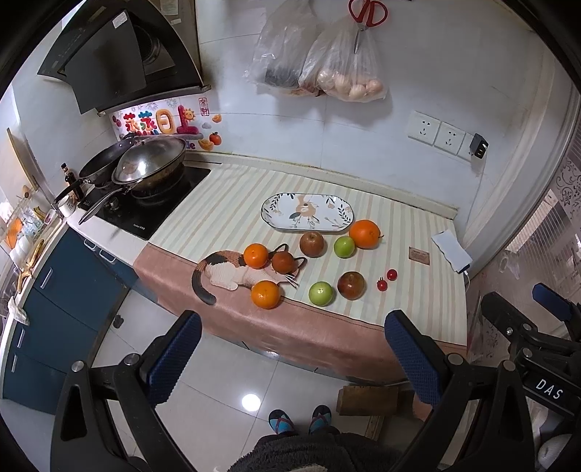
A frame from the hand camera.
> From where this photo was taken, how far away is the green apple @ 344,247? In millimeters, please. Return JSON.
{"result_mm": 562}
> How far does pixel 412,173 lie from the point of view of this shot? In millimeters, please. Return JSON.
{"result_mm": 661}
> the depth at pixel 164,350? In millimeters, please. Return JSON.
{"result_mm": 76}
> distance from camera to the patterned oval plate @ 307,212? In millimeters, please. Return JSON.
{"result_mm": 692}
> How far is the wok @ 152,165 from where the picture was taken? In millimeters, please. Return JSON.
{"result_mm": 629}
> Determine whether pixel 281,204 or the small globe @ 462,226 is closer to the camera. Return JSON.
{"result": null}
